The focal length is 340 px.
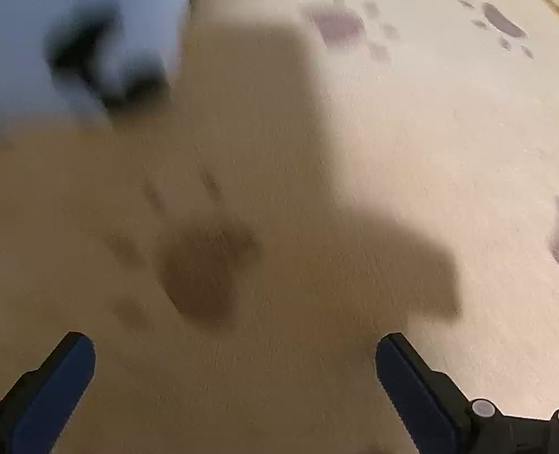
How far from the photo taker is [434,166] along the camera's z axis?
0.138 meters

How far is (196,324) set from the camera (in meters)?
0.113

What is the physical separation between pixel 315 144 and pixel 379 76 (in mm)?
57

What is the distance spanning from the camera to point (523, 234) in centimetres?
13.0

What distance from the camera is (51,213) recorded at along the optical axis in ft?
0.406

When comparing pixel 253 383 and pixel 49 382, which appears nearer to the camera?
pixel 49 382

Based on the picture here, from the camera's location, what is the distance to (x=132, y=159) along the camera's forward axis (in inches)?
5.25

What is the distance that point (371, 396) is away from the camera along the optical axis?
4.22 inches

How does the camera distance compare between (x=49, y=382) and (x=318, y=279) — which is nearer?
(x=49, y=382)

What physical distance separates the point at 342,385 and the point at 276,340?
0.093 feet

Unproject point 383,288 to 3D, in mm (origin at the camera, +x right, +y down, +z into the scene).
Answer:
(38, 22, 120)

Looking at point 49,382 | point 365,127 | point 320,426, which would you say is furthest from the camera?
point 365,127

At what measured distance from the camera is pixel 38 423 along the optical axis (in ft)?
0.189

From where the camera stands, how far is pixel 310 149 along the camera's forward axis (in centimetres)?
13.7

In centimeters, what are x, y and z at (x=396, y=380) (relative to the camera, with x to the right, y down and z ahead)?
(3.7, 4.6, 9.3)

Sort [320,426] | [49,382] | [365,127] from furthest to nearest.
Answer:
[365,127], [320,426], [49,382]

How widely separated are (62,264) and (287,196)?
0.094 metres

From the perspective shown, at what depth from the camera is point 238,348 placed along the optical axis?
111mm

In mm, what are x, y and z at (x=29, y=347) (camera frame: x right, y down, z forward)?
(-99, 49, 104)

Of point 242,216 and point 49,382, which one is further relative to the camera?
point 242,216

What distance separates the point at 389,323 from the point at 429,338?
0.018 metres

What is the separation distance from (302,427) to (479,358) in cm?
7.4
